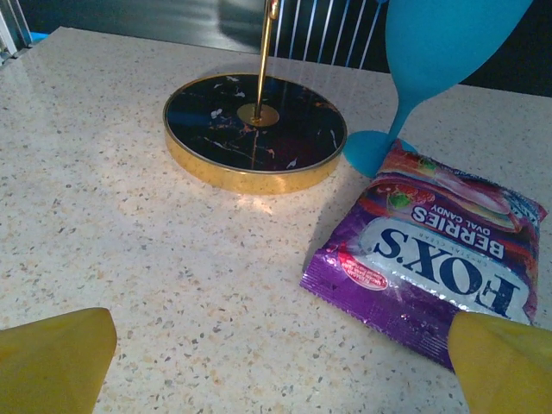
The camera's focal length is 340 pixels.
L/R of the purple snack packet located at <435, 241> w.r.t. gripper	right
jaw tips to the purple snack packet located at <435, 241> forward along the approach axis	9.3 cm
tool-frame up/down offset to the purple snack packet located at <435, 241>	down 3.1 cm
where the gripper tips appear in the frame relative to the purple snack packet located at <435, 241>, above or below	below
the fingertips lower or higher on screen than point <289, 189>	lower
